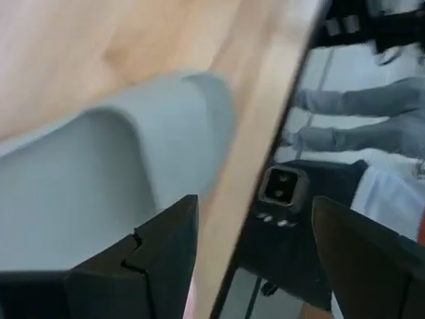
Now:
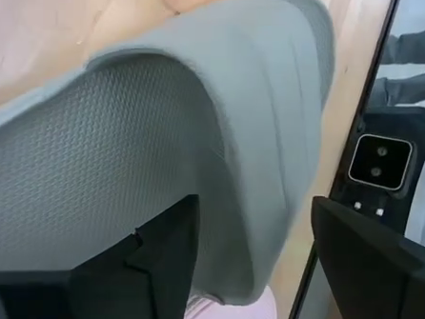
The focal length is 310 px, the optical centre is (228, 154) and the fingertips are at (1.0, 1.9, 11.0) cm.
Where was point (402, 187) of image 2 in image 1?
[294, 204]
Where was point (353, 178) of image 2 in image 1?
[266, 197]
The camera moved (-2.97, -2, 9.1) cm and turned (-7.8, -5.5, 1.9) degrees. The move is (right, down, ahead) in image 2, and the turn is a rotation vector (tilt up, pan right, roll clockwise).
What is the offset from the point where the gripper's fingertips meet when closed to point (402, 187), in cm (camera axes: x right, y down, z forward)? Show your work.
Same point in image 1: (294, 204)
Lens distortion: small
Corrected for the turn = (294, 204) rotated by (7.8, 5.5, -1.9) degrees = (326, 159)
Disparity in x = 326 − 402 = -76 px
Pixels from centre = 326 − 228 = 98 px
Depth = (focal length × move right − pixels from centre × move ahead) ÷ disparity = (310 × (-2.97) − 98 × 9.1) ÷ (-76) = (-920.7 − 891.8) ÷ (-76) = -1812.5 ÷ (-76) = 23.8 cm
Right of the camera ≈ 13.5 cm
Down from the camera ≈ 2.6 cm
Offset = (right, down, depth) − fingertips = (13.5, 2.6, 23.8) − (1.0, 1.9, 11.0) = (12.5, 0.7, 12.8) cm
Between the fingers? no
